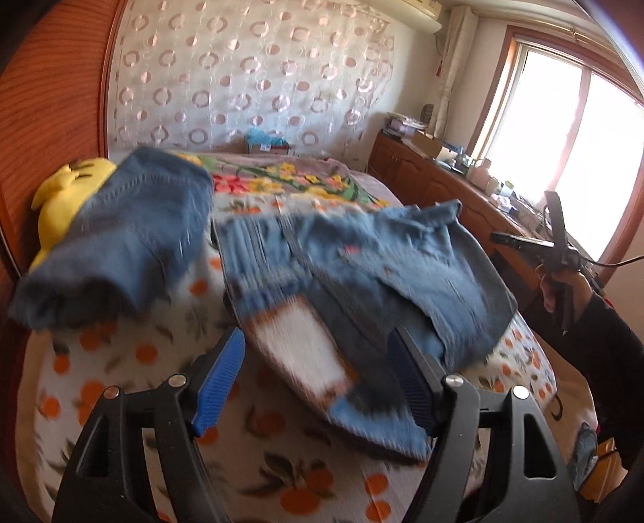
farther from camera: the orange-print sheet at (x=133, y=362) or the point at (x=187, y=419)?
the orange-print sheet at (x=133, y=362)
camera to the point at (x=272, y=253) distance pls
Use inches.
about 7.4 inches
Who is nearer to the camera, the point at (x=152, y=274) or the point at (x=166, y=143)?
the point at (x=152, y=274)
